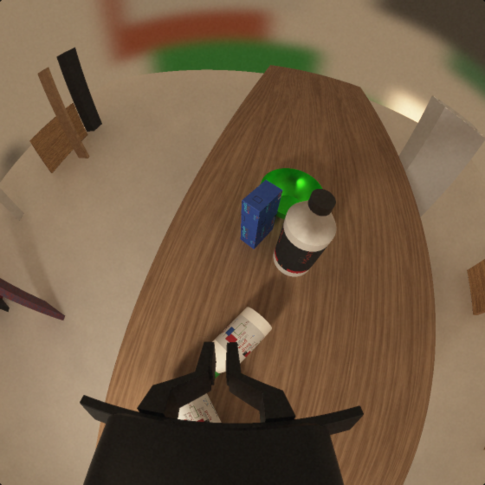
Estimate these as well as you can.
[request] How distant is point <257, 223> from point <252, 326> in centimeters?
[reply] 14 centimetres.
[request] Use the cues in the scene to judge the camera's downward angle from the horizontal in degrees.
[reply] 61°.
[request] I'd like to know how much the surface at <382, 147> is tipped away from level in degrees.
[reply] 0°.
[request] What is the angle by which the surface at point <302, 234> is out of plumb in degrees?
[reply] 35°.
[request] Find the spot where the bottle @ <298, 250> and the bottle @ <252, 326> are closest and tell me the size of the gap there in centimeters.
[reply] 9 centimetres.
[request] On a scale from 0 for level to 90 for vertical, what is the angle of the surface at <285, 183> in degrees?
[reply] 50°.
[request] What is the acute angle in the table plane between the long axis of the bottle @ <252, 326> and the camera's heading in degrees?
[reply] 40°.
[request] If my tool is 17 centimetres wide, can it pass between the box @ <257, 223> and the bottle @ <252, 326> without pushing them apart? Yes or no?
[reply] No.
